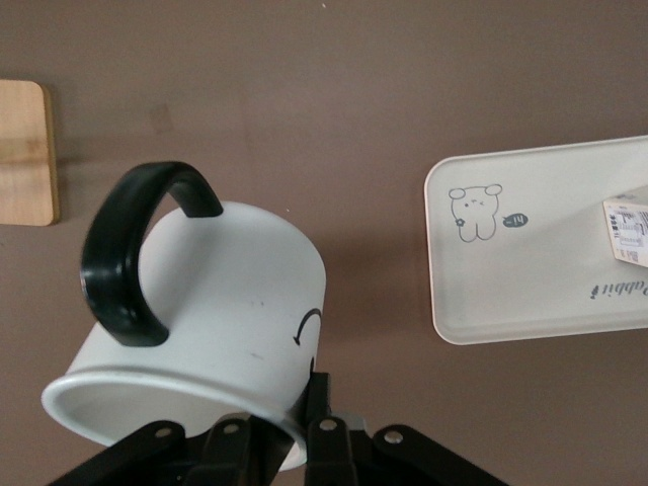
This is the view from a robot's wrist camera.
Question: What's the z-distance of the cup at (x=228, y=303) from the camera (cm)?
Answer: 13.5 cm.

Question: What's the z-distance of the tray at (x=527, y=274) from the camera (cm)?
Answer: 45.4 cm.

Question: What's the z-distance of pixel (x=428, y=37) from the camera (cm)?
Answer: 41.4 cm.

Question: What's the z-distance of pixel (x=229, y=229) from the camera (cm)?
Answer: 15.4 cm.

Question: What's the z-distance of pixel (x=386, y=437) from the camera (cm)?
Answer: 10.8 cm.

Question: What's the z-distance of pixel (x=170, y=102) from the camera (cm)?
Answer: 43.4 cm.

